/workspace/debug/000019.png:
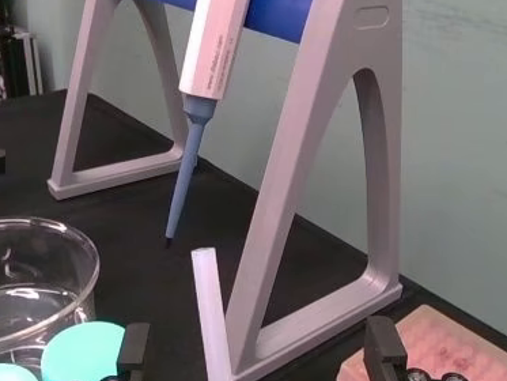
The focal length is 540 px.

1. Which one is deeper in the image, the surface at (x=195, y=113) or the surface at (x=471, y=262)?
the surface at (x=471, y=262)
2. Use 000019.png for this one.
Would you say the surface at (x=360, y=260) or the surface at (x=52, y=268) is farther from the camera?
the surface at (x=360, y=260)
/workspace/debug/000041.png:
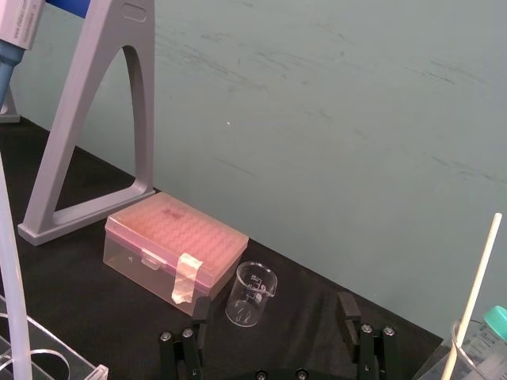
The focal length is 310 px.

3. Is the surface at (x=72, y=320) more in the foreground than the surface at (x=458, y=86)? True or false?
true
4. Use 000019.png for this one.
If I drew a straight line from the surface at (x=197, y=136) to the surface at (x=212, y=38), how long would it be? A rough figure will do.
6cm
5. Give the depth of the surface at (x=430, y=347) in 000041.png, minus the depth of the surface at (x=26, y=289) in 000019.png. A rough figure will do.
7cm
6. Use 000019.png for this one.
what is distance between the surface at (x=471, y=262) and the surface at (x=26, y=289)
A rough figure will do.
60cm
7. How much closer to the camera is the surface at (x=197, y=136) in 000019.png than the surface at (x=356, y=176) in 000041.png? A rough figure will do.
28cm
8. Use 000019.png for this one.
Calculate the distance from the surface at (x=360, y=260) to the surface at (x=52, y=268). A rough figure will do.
28cm
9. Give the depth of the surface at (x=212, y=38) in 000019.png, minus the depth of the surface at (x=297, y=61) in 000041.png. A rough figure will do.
-29cm
